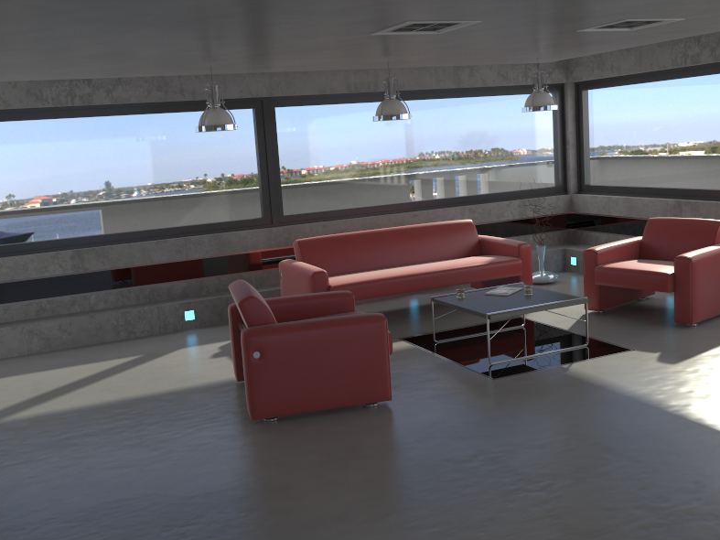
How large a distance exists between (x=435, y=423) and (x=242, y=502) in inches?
61.1

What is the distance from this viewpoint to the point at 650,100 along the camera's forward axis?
32.1 feet

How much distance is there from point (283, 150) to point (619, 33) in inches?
162

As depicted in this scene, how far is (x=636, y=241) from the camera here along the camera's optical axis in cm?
854

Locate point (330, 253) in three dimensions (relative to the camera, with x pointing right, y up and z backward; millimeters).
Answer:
(-319, 175, -8804)

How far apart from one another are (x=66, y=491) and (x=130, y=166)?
477 centimetres

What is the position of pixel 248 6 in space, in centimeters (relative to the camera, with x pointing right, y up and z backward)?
(-58, 137, -420)

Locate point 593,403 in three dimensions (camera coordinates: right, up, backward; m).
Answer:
(1.61, -0.92, -5.67)

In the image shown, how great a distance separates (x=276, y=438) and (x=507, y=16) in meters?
3.15

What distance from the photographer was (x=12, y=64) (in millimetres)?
5937

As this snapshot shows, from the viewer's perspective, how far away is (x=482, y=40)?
21.7 ft

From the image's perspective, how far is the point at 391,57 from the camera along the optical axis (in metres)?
7.46

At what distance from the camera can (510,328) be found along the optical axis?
7.89 m

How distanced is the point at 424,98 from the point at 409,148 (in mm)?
648

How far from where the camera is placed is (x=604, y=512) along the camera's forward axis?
13.4ft

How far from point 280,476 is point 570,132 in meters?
7.65

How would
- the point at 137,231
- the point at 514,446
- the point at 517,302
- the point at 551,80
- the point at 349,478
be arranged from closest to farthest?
the point at 349,478
the point at 514,446
the point at 517,302
the point at 137,231
the point at 551,80

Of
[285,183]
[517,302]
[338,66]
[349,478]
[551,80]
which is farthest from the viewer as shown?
[551,80]

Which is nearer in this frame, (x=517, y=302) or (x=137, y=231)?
(x=517, y=302)

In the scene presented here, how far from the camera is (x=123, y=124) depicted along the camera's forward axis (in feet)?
28.5

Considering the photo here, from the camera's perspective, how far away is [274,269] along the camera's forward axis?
372 inches

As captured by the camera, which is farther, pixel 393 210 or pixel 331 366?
pixel 393 210

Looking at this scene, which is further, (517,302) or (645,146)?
(645,146)
